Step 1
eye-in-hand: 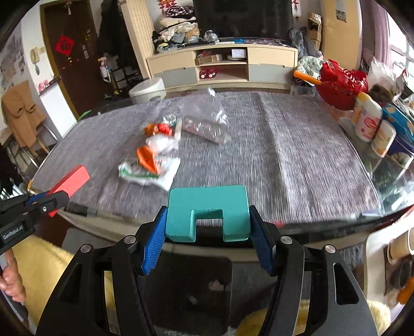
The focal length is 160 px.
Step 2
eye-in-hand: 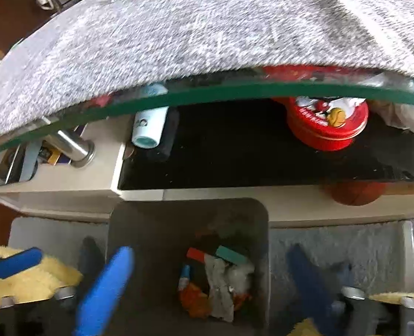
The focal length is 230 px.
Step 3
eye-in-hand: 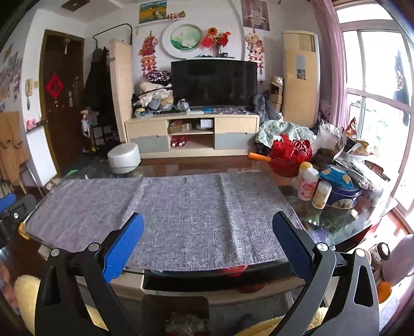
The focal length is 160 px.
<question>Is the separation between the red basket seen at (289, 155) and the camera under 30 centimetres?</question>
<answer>nope</answer>
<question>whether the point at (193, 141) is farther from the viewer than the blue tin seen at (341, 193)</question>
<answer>yep</answer>
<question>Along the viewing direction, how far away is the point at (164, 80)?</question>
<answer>Roughly 167.7 centimetres from the viewpoint.</answer>
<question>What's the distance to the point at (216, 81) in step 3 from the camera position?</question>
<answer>175.8 centimetres from the camera.</answer>
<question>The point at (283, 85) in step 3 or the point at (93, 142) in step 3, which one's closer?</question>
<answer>Closer: the point at (283, 85) in step 3</answer>
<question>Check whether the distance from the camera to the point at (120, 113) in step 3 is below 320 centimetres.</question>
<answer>yep</answer>
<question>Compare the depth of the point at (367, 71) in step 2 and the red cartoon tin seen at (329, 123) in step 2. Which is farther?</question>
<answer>The red cartoon tin seen at (329, 123) in step 2 is farther.</answer>
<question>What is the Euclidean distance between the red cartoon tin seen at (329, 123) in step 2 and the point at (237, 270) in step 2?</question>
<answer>Approximately 18.6 centimetres.</answer>
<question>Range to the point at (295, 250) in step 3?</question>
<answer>About 7.2 centimetres.</answer>
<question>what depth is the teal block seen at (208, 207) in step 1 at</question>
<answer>That's 11.1 centimetres.</answer>
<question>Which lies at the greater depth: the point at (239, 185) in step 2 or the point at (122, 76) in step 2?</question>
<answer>Looks like the point at (239, 185) in step 2.</answer>
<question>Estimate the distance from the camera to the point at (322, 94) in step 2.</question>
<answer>10.0 centimetres.</answer>
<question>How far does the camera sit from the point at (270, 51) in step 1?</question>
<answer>About 106.2 centimetres.</answer>
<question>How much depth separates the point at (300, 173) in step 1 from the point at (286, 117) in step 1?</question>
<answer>10.4 centimetres farther.</answer>
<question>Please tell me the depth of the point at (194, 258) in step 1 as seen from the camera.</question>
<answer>It's about 31.2 centimetres away.</answer>
